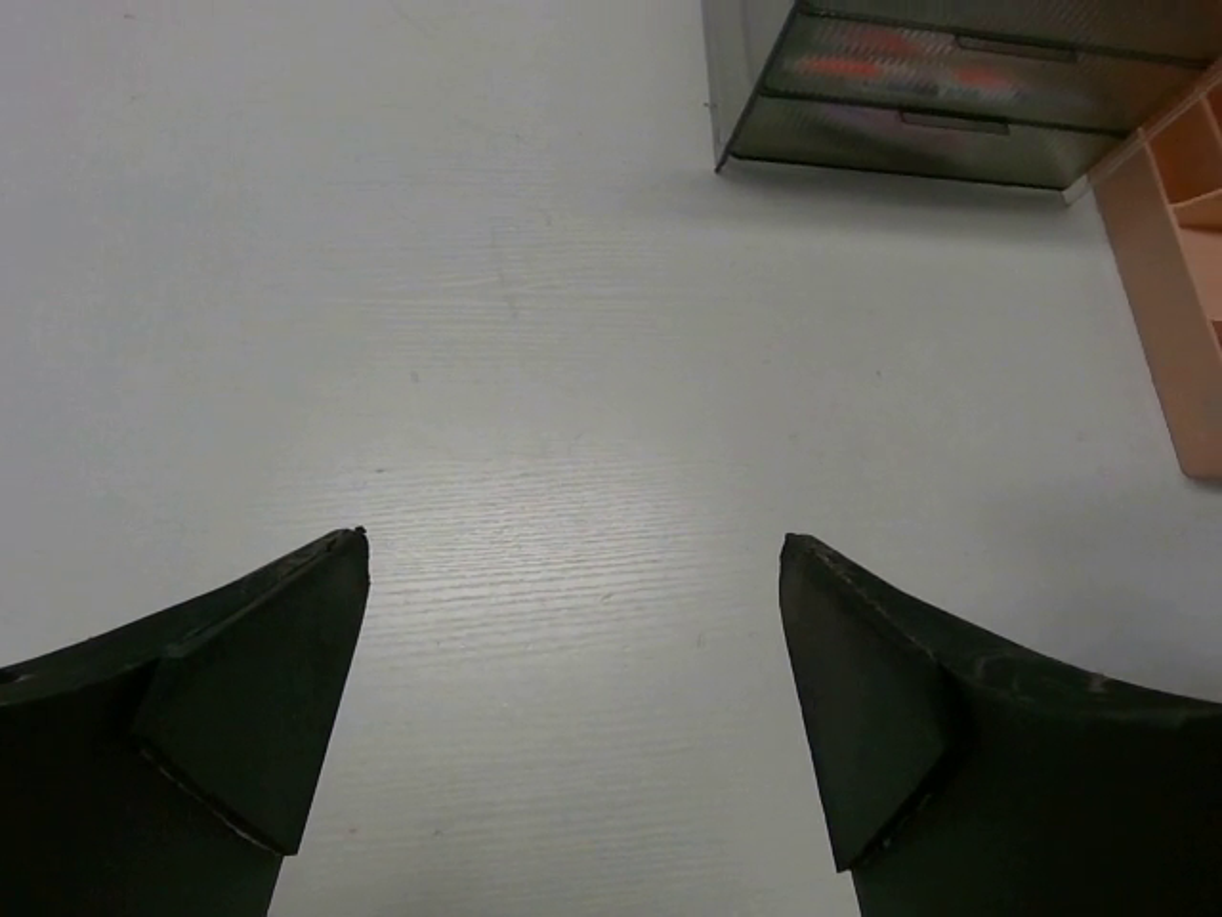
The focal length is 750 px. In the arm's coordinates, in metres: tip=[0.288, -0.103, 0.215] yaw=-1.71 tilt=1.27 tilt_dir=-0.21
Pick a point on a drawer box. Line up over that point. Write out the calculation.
Drawer box: at (833, 58)
Going straight down, the gripper lands at: (492, 667)
Offset right in the picture ≈ 0.149 m
Offset up in the picture ≈ 0.292 m
Picture right, in the arm's axes = (cos(yaw), sin(yaw)) = (cos(-1.71), sin(-1.71)) = (-0.139, -0.990)
Picture up, in the arm's axes = (-sin(yaw), cos(yaw)) = (0.990, -0.139)
Move = offset right × picture right + offset up × picture up = 0.149 × (-0.139, -0.990) + 0.292 × (0.990, -0.139) = (0.268, -0.188) m
Goal = tip + move = (0.288, -0.103) + (0.268, -0.188) = (0.556, -0.291) m
Distance to move = √(0.268² + (-0.188)²) = 0.327 m
Lined up already (within 0.02 m)? 0.327 ≥ 0.02, so no
